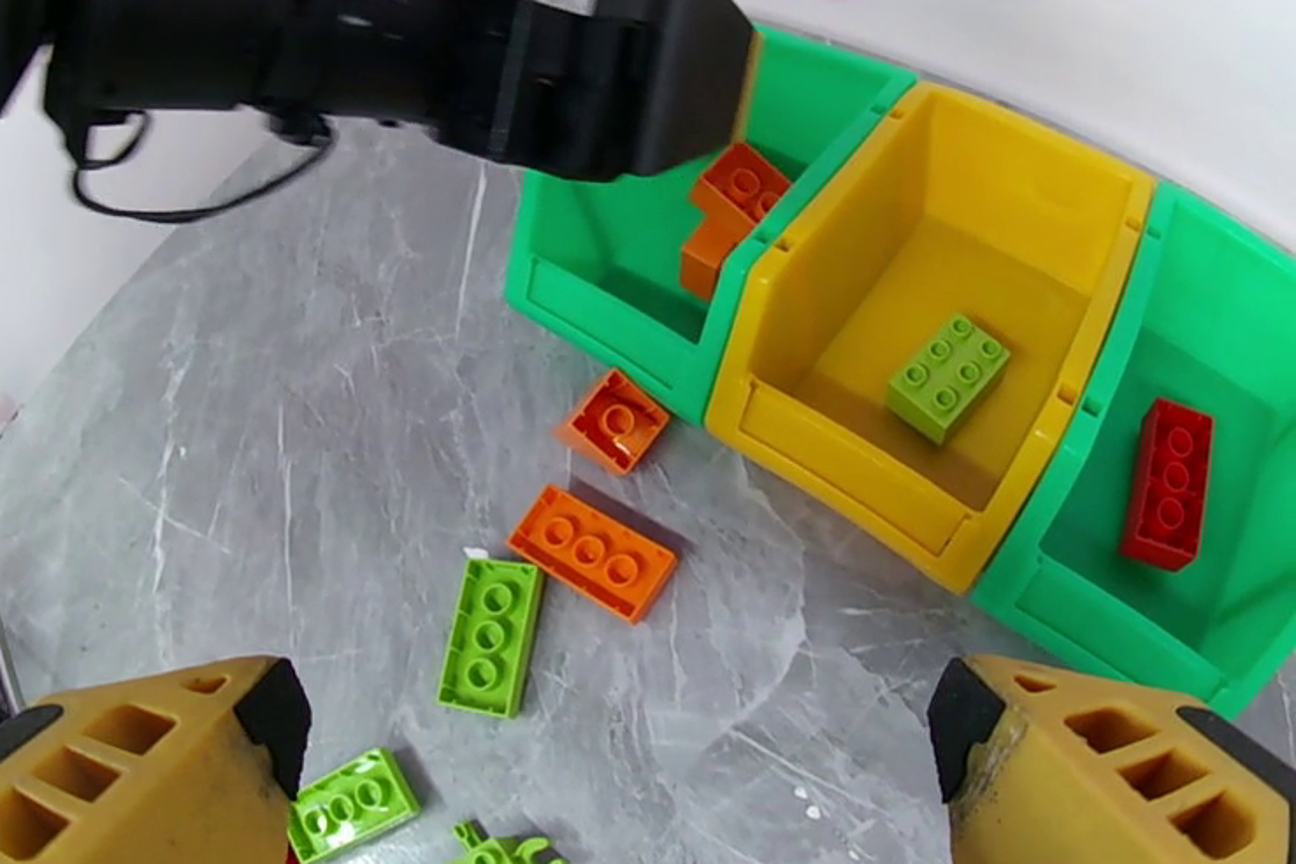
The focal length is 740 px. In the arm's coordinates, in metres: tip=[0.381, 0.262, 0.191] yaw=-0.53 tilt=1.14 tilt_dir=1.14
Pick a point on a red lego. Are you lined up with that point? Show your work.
Red lego: pixel (1166, 497)
Spot straight below the gripper: (730, 774)
Gap right in the picture ~ 0.185 m
Gap up in the picture ~ 0.067 m
Picture right, in the arm's axes = (cos(yaw), sin(yaw)) = (cos(-0.53), sin(-0.53)) = (0.863, -0.506)
Picture up, in the arm's axes = (-sin(yaw), cos(yaw)) = (0.506, 0.863)
Move = gap right * picture right + gap up * picture up = 0.185 * (0.863, -0.506) + 0.067 * (0.506, 0.863) = (0.194, -0.036) m
New position = tip + move = (0.381, 0.262) + (0.194, -0.036) = (0.575, 0.226) m
Distance to move = sqrt(0.194**2 + (-0.036)**2) = 0.197 m
Lined up (within 0.02 m)? 0.197 >= 0.02, so no
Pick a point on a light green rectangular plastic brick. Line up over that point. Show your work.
Light green rectangular plastic brick: pixel (956, 367)
Spot straight below the gripper: (730, 774)
Gap right in the picture ~ 0.106 m
Gap up in the picture ~ 0.140 m
Picture right, in the arm's axes = (cos(yaw), sin(yaw)) = (cos(-0.53), sin(-0.53)) = (0.863, -0.506)
Picture up, in the arm's axes = (-sin(yaw), cos(yaw)) = (0.506, 0.863)
Move = gap right * picture right + gap up * picture up = 0.106 * (0.863, -0.506) + 0.140 * (0.506, 0.863) = (0.162, 0.067) m
New position = tip + move = (0.381, 0.262) + (0.162, 0.067) = (0.543, 0.329) m
Distance to move = sqrt(0.162**2 + 0.067**2) = 0.175 m
Lined up before moving (within 0.02 m)? 0.175 >= 0.02, so no
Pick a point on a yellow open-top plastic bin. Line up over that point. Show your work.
Yellow open-top plastic bin: pixel (966, 209)
Spot straight below the gripper: (730, 774)
Gap right in the picture ~ 0.142 m
Gap up in the picture ~ 0.230 m
Picture right, in the arm's axes = (cos(yaw), sin(yaw)) = (cos(-0.53), sin(-0.53)) = (0.863, -0.506)
Picture up, in the arm's axes = (-sin(yaw), cos(yaw)) = (0.506, 0.863)
Move = gap right * picture right + gap up * picture up = 0.142 * (0.863, -0.506) + 0.230 * (0.506, 0.863) = (0.239, 0.127) m
New position = tip + move = (0.381, 0.262) + (0.239, 0.127) = (0.620, 0.389) m
Distance to move = sqrt(0.239**2 + 0.127**2) = 0.271 m
Lined up before moving (within 0.02 m)? 0.271 >= 0.02, so no
